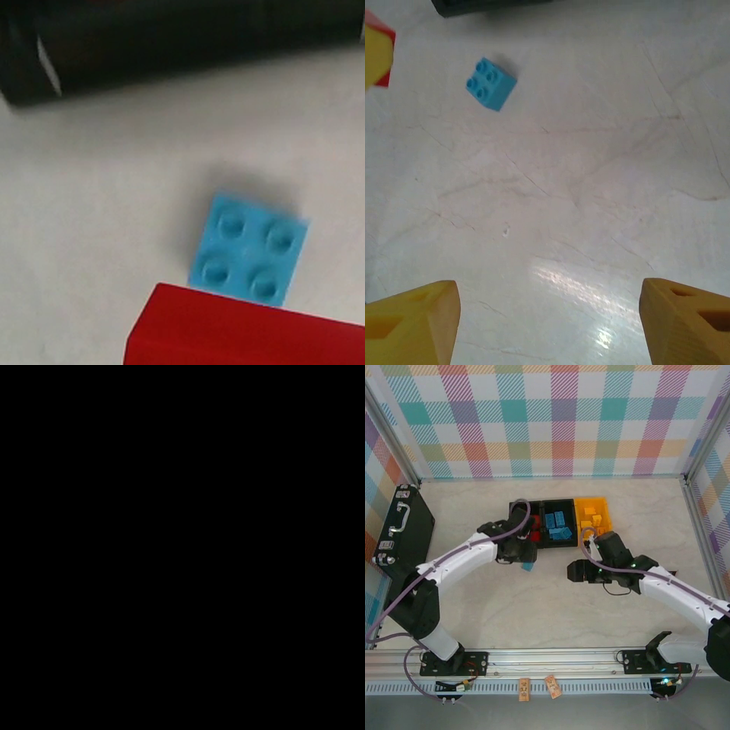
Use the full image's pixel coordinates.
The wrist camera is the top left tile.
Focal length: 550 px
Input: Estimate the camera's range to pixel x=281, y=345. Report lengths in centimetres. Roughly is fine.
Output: Approx. 7 centimetres.
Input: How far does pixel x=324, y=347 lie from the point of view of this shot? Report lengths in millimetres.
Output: Approx. 73 millimetres.
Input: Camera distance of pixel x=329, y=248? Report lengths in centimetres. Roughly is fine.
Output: Approx. 19 centimetres.
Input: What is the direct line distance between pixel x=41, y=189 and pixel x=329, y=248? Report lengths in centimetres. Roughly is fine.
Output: Approx. 10 centimetres.
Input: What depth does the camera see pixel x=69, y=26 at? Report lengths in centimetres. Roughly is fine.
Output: Approx. 15 centimetres.
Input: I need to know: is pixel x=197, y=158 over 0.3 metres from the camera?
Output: No.
